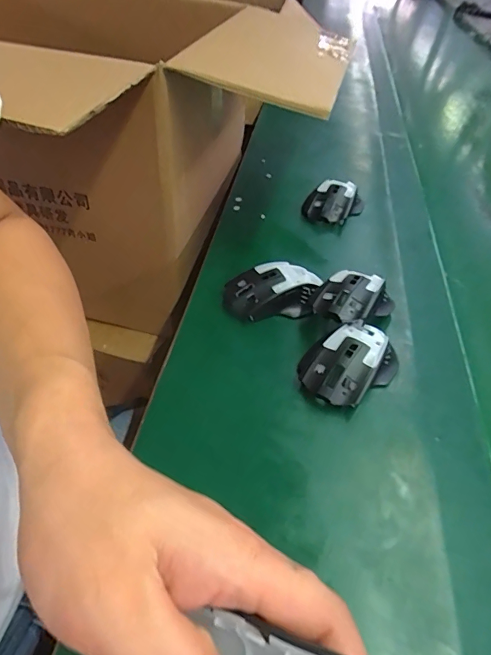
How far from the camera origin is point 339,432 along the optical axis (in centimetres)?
38.3

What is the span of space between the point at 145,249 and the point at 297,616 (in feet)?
1.693

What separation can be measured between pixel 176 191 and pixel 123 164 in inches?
2.72

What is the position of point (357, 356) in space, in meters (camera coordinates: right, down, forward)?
(0.102, 0.026, 0.400)

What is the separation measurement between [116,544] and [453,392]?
1.206 feet

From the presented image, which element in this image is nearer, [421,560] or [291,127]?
[421,560]

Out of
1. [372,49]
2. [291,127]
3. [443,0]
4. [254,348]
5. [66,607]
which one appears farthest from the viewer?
[443,0]

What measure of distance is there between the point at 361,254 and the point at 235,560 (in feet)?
1.577

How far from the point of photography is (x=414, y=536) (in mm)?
322

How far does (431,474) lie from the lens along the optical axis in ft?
1.164

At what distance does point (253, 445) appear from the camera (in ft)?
1.248

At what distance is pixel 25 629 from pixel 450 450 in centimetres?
37.3

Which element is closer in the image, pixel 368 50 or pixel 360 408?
pixel 360 408

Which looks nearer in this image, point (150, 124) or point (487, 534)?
point (487, 534)

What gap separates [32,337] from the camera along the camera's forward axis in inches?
9.79

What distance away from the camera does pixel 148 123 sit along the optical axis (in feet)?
1.588

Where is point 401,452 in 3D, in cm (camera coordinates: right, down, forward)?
(13.1, 10.5, 36.8)

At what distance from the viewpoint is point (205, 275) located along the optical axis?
21.82 inches

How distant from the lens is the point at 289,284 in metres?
0.471

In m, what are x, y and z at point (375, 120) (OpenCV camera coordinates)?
(0.274, -0.436, 0.919)

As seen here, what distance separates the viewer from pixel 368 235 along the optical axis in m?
0.610

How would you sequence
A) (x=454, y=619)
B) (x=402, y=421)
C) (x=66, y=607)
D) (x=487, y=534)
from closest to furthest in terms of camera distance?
(x=66, y=607) < (x=454, y=619) < (x=487, y=534) < (x=402, y=421)

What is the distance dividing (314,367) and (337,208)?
0.924ft
